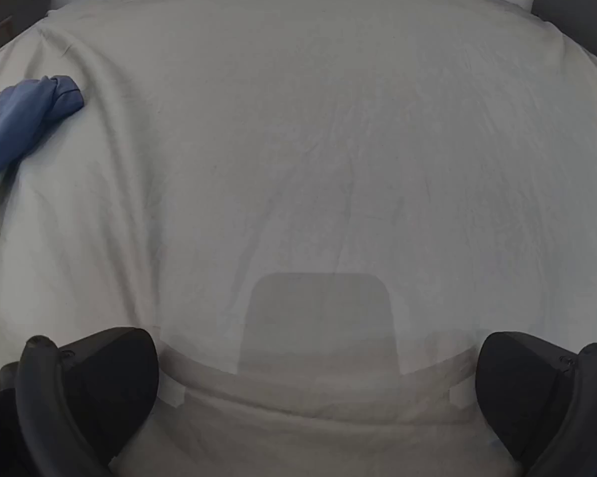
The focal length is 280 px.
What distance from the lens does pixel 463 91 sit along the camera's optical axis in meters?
0.169

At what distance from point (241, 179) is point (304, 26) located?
0.213m

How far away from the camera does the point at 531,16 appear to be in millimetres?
513

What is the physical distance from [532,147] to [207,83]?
0.745 feet

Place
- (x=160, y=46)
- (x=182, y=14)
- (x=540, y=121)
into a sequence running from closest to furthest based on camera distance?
(x=540, y=121) < (x=160, y=46) < (x=182, y=14)

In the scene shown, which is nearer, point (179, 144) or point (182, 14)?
point (179, 144)

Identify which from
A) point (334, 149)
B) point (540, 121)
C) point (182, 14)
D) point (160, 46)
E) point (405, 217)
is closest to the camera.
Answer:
point (405, 217)

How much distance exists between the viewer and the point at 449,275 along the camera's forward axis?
99mm

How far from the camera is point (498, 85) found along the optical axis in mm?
180

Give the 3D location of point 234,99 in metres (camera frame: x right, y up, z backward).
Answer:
(-0.040, 0.083, -0.156)

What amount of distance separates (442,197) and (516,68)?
0.256 meters

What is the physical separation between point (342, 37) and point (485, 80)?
0.137 metres

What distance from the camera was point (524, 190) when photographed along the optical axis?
4.68 inches

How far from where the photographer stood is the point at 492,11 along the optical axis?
1.284 ft

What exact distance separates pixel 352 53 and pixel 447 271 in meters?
0.192

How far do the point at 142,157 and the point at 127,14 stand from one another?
0.416m

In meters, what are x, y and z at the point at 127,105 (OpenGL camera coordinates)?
(-0.120, 0.086, -0.158)

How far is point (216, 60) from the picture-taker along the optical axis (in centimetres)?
18.9

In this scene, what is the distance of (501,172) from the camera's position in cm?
12.6

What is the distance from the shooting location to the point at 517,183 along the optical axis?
122mm

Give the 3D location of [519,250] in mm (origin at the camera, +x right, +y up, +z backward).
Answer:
(99, -9, -102)

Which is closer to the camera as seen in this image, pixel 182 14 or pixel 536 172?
pixel 536 172

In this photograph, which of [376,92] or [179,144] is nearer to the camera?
[179,144]
